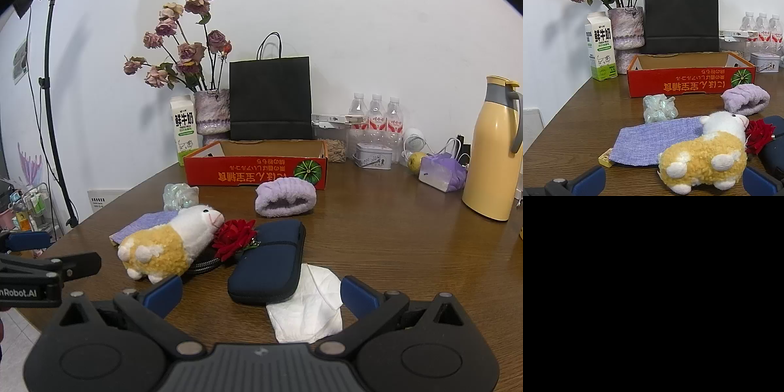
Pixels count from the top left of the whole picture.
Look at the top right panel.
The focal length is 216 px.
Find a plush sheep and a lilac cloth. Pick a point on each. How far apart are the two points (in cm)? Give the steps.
Plush sheep: pixel (704, 155), depth: about 22.5 cm
Lilac cloth: pixel (652, 140), depth: about 33.2 cm
Offset in the image plane: about 6.7 cm
Depth offset = 33.2 - 22.5 = 10.7 cm
Straight-line distance = sqrt(offset in the image plane^2 + depth offset^2) = sqrt(6.7^2 + 10.7^2) = 12.6 cm
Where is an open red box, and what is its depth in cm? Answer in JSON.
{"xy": [689, 80], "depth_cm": 51.9}
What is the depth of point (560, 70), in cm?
82.6
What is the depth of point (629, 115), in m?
0.45
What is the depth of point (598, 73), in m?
0.68
